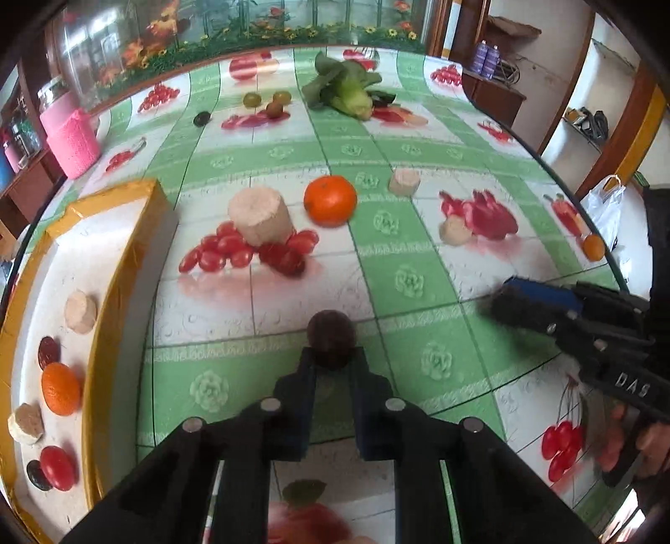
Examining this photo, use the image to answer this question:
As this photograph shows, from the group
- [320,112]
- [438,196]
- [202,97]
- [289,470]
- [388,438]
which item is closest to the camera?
[388,438]

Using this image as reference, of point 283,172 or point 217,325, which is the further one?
point 283,172

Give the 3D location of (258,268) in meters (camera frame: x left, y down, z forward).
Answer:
(0.045, -0.012, 0.154)

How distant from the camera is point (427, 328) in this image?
141 millimetres

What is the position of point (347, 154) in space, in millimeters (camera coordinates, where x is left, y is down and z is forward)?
(-16, -127, 220)

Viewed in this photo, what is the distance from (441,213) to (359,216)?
0.071 metres

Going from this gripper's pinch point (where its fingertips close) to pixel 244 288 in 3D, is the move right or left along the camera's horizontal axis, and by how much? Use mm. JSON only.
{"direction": "left", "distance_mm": 51}

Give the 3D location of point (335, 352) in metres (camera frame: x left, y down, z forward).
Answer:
(-0.002, 0.028, 0.110)

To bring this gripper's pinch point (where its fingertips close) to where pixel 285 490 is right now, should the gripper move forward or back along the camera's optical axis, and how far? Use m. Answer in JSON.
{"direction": "back", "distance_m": 0.036}

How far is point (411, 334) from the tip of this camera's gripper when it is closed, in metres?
0.047

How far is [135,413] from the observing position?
0.100 m

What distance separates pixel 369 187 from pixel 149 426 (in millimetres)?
228

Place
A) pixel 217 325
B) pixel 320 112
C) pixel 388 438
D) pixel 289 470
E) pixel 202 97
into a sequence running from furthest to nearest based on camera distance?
pixel 202 97 → pixel 320 112 → pixel 217 325 → pixel 289 470 → pixel 388 438

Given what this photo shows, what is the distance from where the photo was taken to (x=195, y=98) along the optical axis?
1.018ft

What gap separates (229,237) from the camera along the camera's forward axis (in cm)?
16.5

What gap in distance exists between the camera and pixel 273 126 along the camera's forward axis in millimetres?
249

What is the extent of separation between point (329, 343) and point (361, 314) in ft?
0.128

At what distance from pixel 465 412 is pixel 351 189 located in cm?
15.1

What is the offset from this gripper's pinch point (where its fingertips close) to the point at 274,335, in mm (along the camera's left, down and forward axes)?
(30, -9, 5)

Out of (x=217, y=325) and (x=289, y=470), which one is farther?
(x=217, y=325)

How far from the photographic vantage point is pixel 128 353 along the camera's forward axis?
104mm

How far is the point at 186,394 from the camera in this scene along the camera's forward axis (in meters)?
0.115

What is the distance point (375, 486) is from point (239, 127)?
351 millimetres

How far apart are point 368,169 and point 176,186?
0.177 metres

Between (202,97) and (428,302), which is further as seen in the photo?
(202,97)

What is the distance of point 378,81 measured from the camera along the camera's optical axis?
278mm

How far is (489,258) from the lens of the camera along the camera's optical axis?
0.557 ft
